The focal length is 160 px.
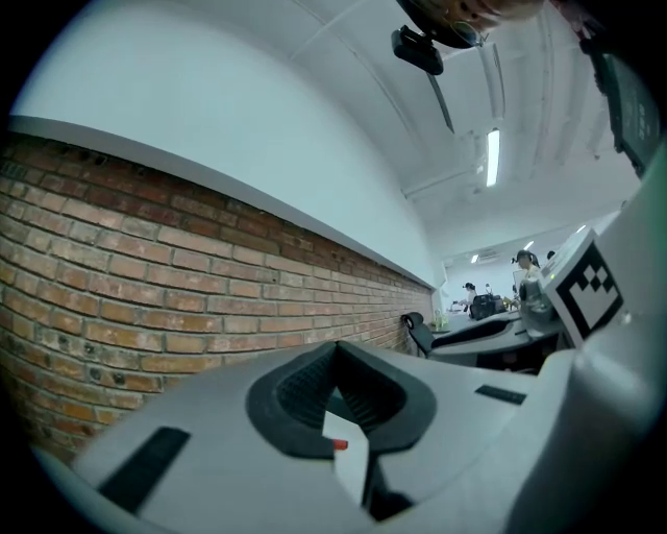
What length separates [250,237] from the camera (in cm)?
51.8

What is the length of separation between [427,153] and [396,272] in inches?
80.51

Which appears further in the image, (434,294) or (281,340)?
(434,294)

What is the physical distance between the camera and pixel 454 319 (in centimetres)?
244.9

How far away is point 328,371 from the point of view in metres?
0.094

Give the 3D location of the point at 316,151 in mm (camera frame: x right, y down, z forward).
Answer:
(-92, -580, 693)

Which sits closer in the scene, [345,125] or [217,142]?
[217,142]

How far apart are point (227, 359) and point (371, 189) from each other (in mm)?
1336

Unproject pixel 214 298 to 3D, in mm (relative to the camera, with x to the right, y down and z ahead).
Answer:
(-352, 96, 391)

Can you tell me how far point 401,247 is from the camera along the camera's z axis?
56.15 inches

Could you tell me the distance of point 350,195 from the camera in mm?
859

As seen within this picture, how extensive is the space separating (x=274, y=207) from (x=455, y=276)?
6.029 m

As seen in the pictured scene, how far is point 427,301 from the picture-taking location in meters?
2.688

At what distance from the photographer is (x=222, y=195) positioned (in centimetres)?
45.5

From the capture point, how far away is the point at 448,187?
2.488 m

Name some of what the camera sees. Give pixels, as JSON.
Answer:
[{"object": "orange handle", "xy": [340, 445]}]

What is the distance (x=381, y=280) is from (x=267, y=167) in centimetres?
109.5
